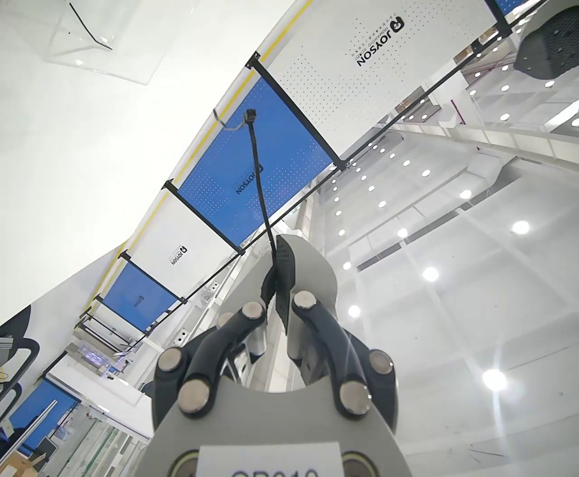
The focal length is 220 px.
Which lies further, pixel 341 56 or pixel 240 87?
pixel 240 87

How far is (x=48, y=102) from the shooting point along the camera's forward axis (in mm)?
164

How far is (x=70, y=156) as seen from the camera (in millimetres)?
235

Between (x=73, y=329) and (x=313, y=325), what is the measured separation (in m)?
5.726

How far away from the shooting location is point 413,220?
18.407 ft

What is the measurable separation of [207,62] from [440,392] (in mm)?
5030

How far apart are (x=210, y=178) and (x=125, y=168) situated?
2.045 meters

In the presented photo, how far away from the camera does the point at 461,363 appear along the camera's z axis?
137.18 inches

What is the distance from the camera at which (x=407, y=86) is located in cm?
143.9

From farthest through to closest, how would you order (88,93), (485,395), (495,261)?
(495,261), (485,395), (88,93)

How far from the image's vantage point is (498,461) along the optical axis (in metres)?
2.551

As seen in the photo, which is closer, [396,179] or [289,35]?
[289,35]

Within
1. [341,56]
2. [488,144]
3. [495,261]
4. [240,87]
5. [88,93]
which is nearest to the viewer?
[88,93]

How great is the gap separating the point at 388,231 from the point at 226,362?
6.585 metres

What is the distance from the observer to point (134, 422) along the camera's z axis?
4149 millimetres

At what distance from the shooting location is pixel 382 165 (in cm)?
758.8

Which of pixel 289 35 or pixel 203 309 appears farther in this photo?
pixel 203 309

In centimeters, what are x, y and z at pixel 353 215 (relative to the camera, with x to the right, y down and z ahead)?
(246.7, -85.6, 720.1)

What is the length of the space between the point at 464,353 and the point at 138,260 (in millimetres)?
5328

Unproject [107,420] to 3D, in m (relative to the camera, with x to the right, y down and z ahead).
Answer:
(-3.171, 3.292, 3.970)

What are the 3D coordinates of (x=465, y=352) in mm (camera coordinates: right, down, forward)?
(3152, 1837, 3520)

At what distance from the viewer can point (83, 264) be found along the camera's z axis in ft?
1.704

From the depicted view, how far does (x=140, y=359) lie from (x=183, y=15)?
6.939 metres
